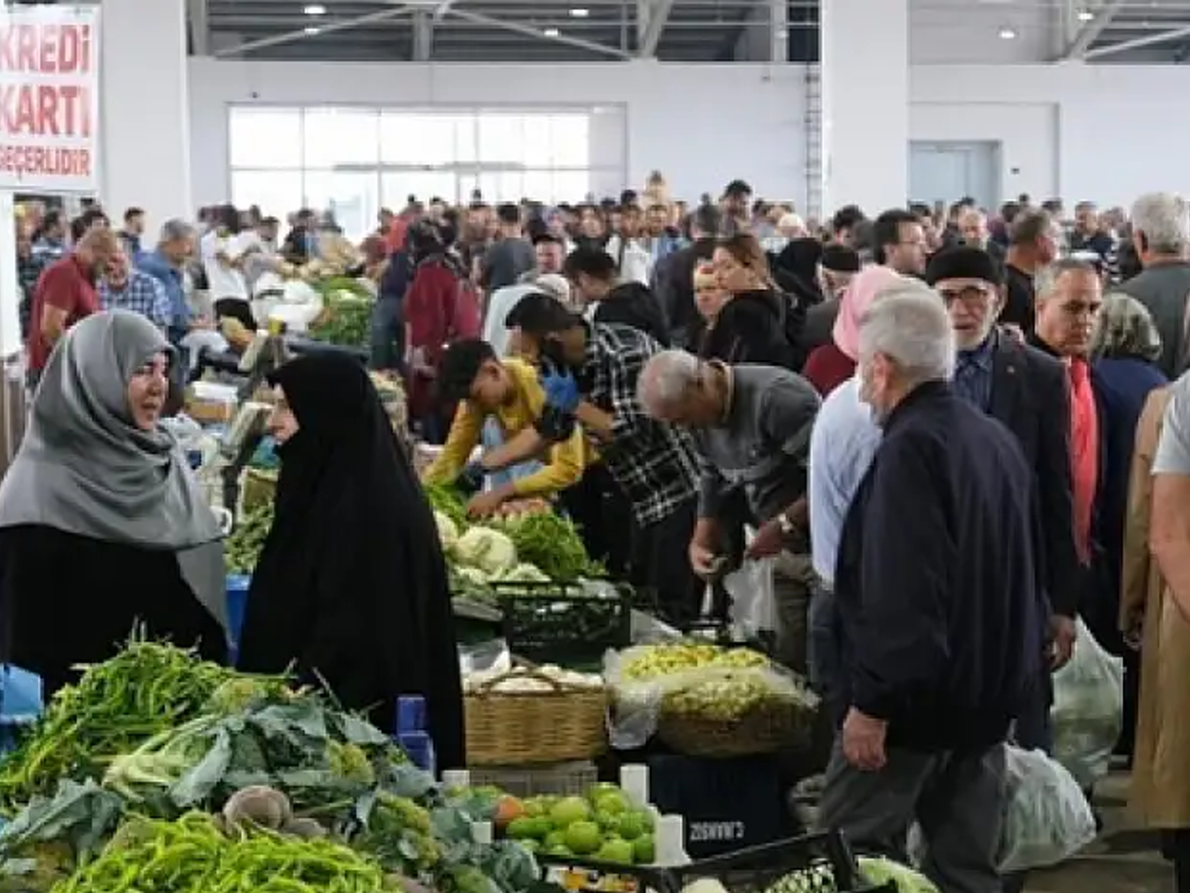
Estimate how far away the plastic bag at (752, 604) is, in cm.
826.6
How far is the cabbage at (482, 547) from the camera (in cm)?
847.7
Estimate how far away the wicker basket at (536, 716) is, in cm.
698.4
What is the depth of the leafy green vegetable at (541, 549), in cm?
881.2
